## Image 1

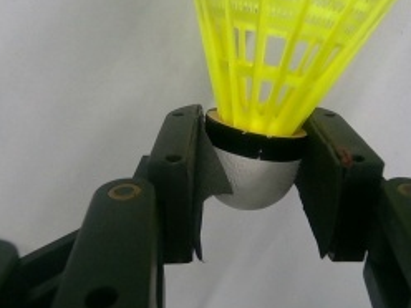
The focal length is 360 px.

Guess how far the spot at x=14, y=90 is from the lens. 5.3 inches
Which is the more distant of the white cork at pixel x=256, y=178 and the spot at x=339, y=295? the spot at x=339, y=295
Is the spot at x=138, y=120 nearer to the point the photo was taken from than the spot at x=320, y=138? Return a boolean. false
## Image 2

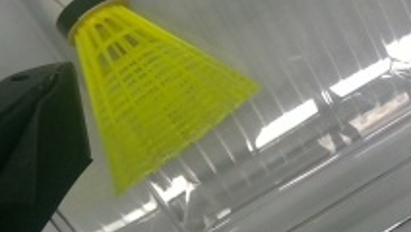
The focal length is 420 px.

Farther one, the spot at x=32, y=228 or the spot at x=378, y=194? the spot at x=378, y=194
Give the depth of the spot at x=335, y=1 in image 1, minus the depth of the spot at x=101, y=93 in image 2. -3.5 inches
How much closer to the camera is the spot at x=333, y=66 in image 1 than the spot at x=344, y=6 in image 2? 4.1 inches
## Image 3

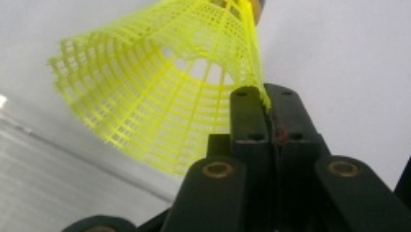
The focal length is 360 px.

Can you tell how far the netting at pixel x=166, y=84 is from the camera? 7.2 inches
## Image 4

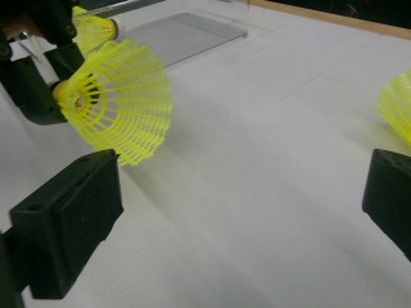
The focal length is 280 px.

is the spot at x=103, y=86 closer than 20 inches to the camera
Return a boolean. true
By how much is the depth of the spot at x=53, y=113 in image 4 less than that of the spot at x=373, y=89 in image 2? 1.5 inches
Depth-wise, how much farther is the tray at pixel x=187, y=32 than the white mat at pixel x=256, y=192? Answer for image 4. 8.4 inches
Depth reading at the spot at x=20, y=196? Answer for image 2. 2.8 inches
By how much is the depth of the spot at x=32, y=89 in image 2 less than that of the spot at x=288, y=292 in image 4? 2.3 inches
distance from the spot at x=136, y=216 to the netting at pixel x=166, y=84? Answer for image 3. 3.3 inches
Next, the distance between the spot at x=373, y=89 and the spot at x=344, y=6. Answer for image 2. 1.7 inches
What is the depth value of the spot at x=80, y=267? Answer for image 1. 2.3 inches
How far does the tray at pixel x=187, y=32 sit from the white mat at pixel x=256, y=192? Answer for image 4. 11.6 inches
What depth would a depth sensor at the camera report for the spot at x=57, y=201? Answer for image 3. 8.0 inches
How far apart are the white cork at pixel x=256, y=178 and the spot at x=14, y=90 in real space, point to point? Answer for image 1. 3.7 inches
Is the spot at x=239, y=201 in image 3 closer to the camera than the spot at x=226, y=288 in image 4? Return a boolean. true
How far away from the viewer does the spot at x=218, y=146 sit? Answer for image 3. 4.0 inches
